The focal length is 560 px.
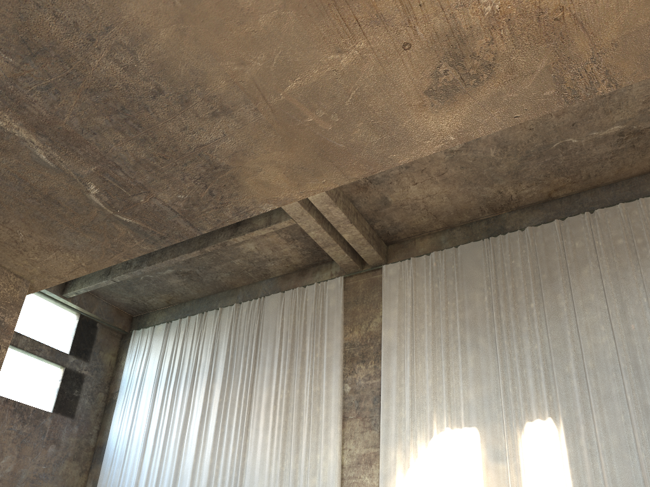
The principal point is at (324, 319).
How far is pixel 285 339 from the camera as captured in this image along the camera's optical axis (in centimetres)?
1427

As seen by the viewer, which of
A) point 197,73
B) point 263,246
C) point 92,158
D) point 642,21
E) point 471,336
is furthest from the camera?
point 263,246

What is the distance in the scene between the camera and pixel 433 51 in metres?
2.95

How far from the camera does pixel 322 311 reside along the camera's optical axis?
14021mm

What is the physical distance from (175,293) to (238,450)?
225 inches

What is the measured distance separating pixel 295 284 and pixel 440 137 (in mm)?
11766

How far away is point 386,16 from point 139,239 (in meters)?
2.76

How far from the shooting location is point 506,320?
11.3m

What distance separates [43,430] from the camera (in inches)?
601

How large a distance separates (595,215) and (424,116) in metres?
9.43

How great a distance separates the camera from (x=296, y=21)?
2.84 metres

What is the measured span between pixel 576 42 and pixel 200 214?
2746 mm

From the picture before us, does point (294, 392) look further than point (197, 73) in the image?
Yes

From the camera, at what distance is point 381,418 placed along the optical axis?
39.0ft

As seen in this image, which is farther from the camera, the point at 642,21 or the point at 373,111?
the point at 373,111

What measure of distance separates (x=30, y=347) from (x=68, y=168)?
1324cm

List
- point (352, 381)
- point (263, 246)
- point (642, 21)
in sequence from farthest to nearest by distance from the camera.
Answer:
1. point (263, 246)
2. point (352, 381)
3. point (642, 21)

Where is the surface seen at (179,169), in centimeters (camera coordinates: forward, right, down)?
(387, -101, -104)

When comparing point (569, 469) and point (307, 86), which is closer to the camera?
point (307, 86)

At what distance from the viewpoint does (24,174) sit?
13.1 feet

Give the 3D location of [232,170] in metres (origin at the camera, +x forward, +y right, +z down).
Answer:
(3.85, -0.64, -1.03)

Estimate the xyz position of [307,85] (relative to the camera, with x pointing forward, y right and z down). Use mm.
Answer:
(3185, -100, -1335)

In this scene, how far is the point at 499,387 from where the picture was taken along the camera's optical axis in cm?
1090
